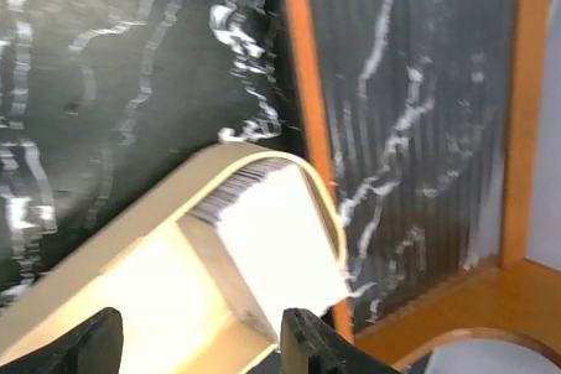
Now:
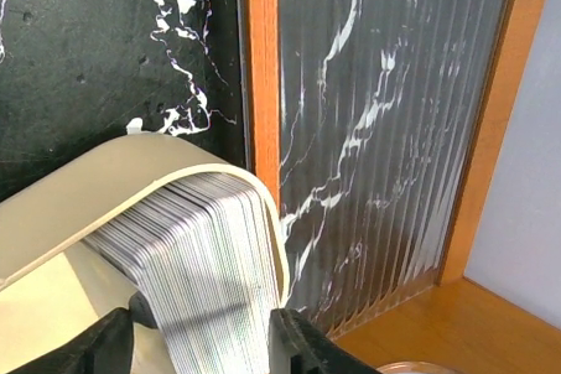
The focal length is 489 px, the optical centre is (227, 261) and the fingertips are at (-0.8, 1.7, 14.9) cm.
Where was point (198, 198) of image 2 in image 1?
[256, 175]
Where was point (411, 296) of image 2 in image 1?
[475, 278]
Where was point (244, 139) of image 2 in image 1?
[304, 140]
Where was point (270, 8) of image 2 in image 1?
[311, 45]
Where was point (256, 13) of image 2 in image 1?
[302, 50]
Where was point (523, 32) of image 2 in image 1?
[534, 40]
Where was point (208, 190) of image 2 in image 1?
[263, 168]
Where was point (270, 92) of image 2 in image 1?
[319, 104]
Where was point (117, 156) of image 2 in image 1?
[211, 152]
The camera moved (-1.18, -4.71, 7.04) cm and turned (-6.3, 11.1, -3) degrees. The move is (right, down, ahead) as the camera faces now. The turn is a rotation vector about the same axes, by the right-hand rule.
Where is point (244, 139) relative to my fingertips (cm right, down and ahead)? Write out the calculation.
In image 1: (304, 140)
Lens distortion: small
Corrected for the turn = (304, 140) rotated by (6.3, -11.1, 3) degrees = (217, 85)
Parallax in y = 85 − 139 = -54 px
Pixels from centre = 85 − 261 = -176 px
Depth = (focal length × move down − pixels from centre × move ahead) ÷ parallax = (489 × (-4.71) − (-176) × 7.04) ÷ (-54) = (-2303.19 − (-1239.04)) ÷ (-54) = -1064.15 ÷ (-54) = 19.7 cm
Right of the camera = (x − centre x) × depth ÷ focal length = (244 − 227) × 19.7 ÷ 489 = 0.7 cm
Down from the camera = (y − centre y) × depth ÷ focal length = (139 − 261) × 19.7 ÷ 489 = -4.9 cm
From the fingertips = (right, down, depth) − fingertips = (0.7, -4.9, 19.7) − (-0.8, 1.7, 14.9) = (1.5, -6.6, 4.8) cm
If I closed now, would that point be between the fingertips? no
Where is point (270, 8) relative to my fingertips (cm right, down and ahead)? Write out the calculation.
In image 1: (311, 45)
Lens distortion: small
Corrected for the turn = (311, 45) rotated by (6.3, -11.1, 3) degrees = (230, -16)
Parallax in x = 230 − 270 = -40 px
Pixels from centre = 230 − 227 = 3 px
Depth = (focal length × move right − pixels from centre × move ahead) ÷ parallax = (489 × (-1.18) − 3 × 7.04) ÷ (-40) = (-577.02 − 21.12) ÷ (-40) = -598.14 ÷ (-40) = 15.0 cm
Right of the camera = (x − centre x) × depth ÷ focal length = (270 − 227) × 15.0 ÷ 489 = 1.3 cm
Down from the camera = (y − centre y) × depth ÷ focal length = (8 − 261) × 15.0 ÷ 489 = -7.8 cm
From the fingertips = (right, down, depth) − fingertips = (1.3, -7.8, 15.0) − (-0.8, 1.7, 14.9) = (2.1, -9.5, 0.1) cm
If I closed now, would that point be between the fingertips? no
